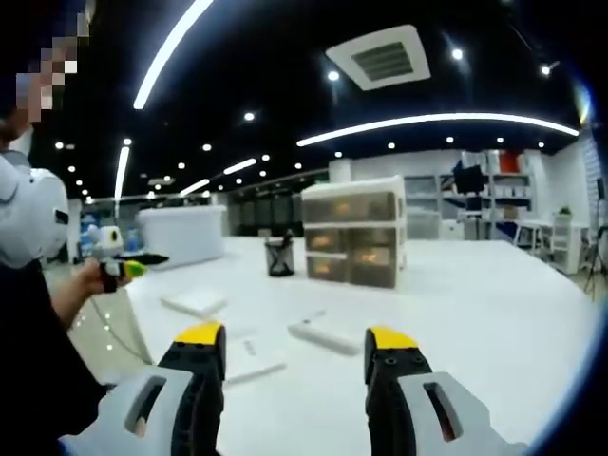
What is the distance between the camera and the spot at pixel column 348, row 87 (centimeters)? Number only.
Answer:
236.8
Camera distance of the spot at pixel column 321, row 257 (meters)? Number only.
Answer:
0.480
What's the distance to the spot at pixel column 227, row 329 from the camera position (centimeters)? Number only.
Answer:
28.5
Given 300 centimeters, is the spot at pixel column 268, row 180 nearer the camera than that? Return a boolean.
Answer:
False
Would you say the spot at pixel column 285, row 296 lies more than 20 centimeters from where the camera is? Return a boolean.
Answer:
True
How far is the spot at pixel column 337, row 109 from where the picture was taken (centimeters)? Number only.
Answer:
301.3
